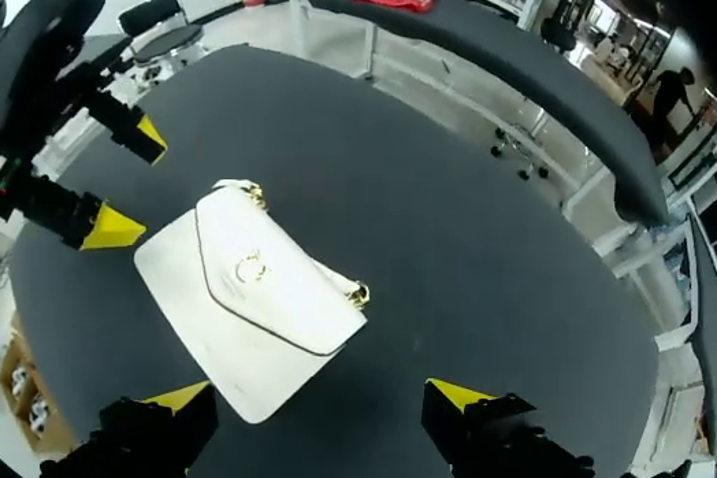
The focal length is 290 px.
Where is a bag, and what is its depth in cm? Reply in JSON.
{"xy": [253, 295], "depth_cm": 23.2}
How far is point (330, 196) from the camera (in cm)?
33.6
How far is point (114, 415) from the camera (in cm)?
6.4
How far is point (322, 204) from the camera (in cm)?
33.2
